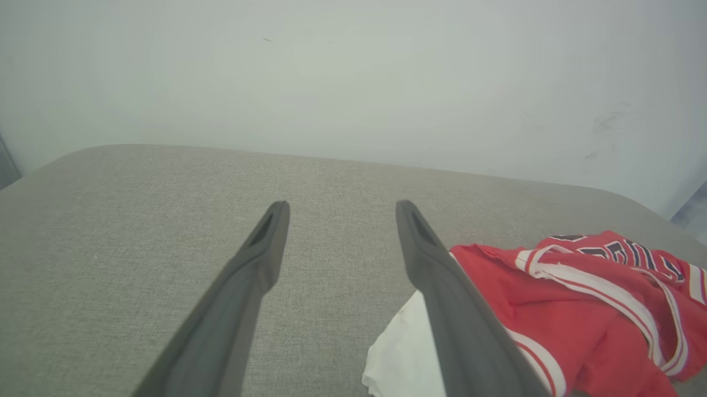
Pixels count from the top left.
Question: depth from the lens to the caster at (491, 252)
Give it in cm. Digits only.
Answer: not found

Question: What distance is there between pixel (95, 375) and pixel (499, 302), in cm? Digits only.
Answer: 29.5

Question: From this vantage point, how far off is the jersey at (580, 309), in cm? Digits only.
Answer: 20.3

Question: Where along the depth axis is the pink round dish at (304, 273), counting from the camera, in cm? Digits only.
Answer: not in this picture

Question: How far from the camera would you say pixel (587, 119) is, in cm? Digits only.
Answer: 65.8

